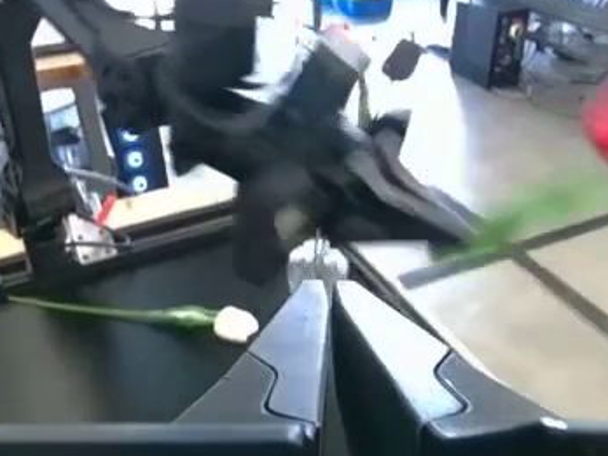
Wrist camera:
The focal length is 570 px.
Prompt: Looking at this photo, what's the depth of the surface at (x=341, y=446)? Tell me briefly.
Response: Close to 53.3 cm.

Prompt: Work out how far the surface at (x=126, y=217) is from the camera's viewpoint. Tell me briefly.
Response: Its depth is about 83.5 cm.

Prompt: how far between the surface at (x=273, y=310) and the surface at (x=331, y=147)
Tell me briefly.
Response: That's roughly 38.2 cm.

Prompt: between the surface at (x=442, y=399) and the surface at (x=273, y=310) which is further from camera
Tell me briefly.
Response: Farther: the surface at (x=273, y=310)

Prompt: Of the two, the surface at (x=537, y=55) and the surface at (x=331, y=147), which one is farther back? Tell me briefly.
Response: Looks like the surface at (x=537, y=55).

